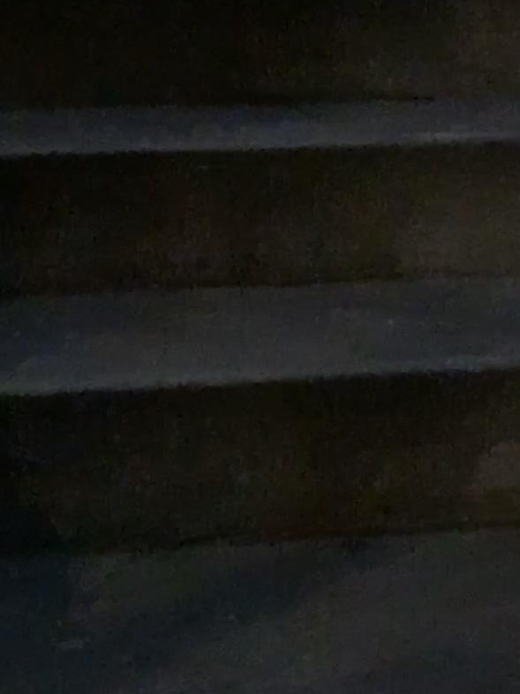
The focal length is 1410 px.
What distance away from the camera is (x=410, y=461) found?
143cm

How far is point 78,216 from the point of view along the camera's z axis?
1.64 m

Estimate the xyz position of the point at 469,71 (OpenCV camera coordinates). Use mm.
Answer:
(293, -385, 1941)

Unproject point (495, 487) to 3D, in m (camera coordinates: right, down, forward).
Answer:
(0.24, 0.14, 1.44)

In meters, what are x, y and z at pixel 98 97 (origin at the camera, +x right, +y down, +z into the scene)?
(-0.22, -0.34, 1.89)

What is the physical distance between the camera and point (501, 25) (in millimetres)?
1985

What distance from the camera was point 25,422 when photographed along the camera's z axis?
53.7 inches

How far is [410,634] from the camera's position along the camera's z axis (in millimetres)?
1254

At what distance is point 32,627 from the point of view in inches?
49.9

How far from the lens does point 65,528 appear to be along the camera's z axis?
1.40 meters

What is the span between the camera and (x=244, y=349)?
4.80 ft

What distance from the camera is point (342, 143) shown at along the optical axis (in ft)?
5.53
